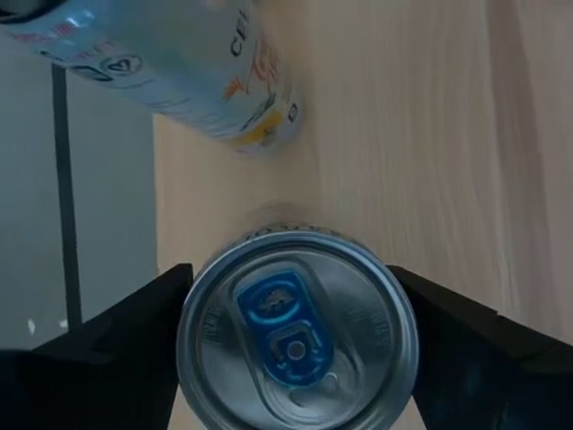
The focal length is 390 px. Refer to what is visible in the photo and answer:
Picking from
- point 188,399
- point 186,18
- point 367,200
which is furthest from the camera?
point 367,200

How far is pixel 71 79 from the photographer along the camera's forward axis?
4.955 ft

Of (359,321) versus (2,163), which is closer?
(359,321)

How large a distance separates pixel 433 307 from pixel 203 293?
49mm

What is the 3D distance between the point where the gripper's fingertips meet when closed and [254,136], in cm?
10.0

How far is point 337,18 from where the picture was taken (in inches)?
8.58

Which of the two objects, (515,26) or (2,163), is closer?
(515,26)

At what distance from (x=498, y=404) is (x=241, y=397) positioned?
4.9 centimetres

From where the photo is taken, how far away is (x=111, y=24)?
3.52 inches

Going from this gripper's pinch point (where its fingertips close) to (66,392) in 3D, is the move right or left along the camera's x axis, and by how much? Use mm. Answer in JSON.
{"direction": "left", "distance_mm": 29}

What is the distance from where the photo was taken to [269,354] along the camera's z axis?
83 mm

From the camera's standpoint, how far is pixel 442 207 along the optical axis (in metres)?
0.199

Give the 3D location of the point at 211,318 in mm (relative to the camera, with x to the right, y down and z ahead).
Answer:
(-16, 23, 83)

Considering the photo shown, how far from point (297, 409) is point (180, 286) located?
37 millimetres

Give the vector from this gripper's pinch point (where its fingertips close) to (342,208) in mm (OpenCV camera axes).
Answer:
(26, -24, 103)

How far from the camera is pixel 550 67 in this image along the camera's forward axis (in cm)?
32.0

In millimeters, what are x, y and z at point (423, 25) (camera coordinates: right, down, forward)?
(71, -99, 206)

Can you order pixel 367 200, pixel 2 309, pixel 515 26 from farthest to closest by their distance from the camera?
pixel 2 309 > pixel 515 26 > pixel 367 200

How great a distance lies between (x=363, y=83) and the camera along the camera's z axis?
8.37 inches

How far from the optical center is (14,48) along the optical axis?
1.604 metres

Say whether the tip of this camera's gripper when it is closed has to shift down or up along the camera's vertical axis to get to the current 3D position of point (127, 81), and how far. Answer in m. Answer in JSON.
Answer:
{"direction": "up", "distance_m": 0.059}

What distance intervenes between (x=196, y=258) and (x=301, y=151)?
0.090 metres

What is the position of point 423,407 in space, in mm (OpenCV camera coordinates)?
(30, 43, 87)

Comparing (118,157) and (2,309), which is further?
(2,309)

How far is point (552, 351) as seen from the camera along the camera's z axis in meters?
0.063

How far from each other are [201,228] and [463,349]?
0.602ft

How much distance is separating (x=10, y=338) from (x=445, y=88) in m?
1.920
